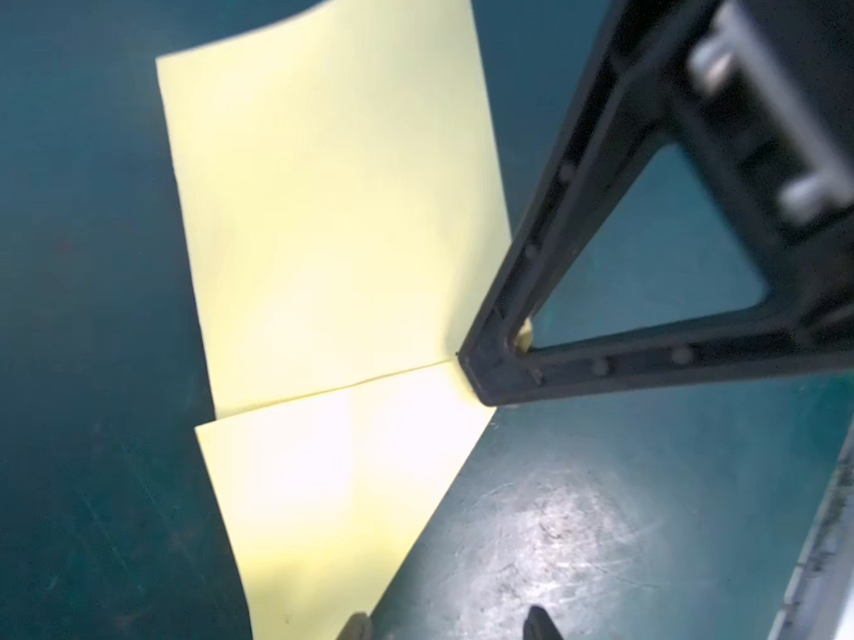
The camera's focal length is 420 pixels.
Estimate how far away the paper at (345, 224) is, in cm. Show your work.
Actual size ~ 14.4 cm
Opposite edges: (309, 11), (372, 377)
Size in the image = sqrt((372 - 309)**2 + (377 - 11)**2) = 371 px
Distance from the camera = focal length * actual size / size in the image = 420 * 14.4 / 371 = 16.3 cm
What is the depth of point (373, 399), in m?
0.149
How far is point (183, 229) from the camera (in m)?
0.150
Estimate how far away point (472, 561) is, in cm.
14.5
